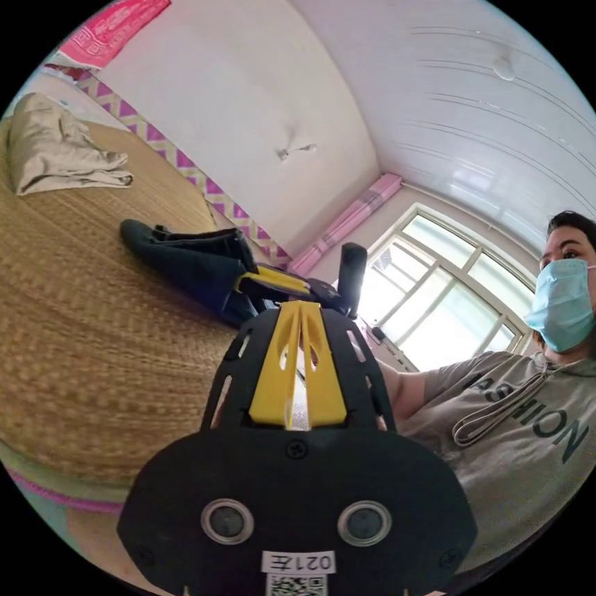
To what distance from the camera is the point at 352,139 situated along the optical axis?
1794mm

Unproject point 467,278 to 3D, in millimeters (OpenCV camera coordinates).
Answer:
(1753, -208, 1550)

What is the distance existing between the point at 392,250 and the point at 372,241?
1.021 ft

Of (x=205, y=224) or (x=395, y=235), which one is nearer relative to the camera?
(x=205, y=224)

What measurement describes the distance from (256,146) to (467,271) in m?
2.452

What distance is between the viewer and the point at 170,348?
5.24 inches

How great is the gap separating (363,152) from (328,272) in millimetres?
1633

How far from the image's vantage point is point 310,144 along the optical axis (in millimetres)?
1662

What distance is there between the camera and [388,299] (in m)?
1.960

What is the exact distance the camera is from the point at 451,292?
63.49 inches

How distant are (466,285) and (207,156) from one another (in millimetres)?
2760

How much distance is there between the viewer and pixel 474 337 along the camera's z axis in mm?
1360

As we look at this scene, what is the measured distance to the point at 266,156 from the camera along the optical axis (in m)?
1.581

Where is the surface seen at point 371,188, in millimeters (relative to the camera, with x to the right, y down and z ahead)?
(936, -1402, 2163)

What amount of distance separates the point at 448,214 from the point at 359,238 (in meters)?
1.141

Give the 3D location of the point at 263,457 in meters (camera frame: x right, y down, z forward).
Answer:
(-0.010, 0.045, 0.043)

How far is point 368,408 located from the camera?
6.1 centimetres

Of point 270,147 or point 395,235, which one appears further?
point 395,235

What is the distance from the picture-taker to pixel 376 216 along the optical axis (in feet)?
7.086

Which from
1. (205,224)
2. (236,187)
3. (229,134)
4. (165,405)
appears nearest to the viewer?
(165,405)

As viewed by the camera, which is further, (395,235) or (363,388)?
(395,235)

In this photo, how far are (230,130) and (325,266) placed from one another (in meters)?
1.722

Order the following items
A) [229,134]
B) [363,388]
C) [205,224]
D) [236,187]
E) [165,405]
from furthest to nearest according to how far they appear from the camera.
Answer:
[236,187], [229,134], [205,224], [165,405], [363,388]
